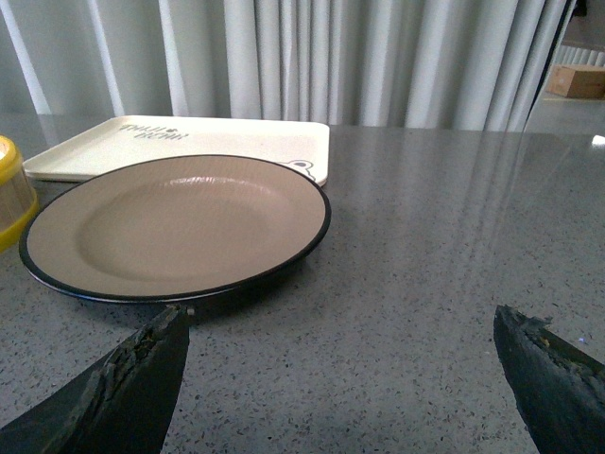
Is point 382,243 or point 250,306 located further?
point 382,243

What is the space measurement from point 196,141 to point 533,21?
56.6 centimetres

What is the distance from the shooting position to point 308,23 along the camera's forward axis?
2.025ft

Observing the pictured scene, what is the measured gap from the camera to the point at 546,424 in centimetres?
8.1

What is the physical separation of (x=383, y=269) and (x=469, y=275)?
0.070 m

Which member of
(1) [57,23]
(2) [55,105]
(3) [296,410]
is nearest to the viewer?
(3) [296,410]

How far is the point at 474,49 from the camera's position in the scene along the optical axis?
0.650m

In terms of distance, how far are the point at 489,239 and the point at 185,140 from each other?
0.467 m

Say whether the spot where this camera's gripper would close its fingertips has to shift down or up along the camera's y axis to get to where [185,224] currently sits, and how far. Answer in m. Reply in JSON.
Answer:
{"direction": "up", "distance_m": 0.029}

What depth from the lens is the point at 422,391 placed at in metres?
0.211

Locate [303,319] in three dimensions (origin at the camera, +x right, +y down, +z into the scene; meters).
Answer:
(0.001, 0.060, 0.258)

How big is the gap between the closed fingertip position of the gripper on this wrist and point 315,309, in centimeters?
17.0

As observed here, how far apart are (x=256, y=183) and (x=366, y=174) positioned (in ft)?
0.613

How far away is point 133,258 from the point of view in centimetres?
28.7

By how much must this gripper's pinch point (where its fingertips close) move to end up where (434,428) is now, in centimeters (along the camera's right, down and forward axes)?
(6.0, 7.9, 9.1)

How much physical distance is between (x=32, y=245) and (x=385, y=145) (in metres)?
0.502

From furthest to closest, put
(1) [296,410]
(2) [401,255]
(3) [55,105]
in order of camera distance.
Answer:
(3) [55,105] → (2) [401,255] → (1) [296,410]

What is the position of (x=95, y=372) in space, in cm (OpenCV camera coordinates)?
(-4.0, 2.7, 7.1)

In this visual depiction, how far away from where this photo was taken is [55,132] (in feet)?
2.126

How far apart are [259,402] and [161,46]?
0.691m

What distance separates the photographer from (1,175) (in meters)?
0.315

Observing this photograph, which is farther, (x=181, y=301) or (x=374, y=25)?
(x=374, y=25)

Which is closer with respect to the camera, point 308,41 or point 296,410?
point 296,410

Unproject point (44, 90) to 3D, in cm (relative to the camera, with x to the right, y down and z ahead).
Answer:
(-49.5, -27.1, 71.5)

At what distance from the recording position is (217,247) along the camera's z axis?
1.005 feet

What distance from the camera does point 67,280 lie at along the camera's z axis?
21.5 cm

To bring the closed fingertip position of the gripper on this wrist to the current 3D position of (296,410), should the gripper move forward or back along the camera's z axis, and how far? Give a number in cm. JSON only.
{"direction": "forward", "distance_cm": 9.9}
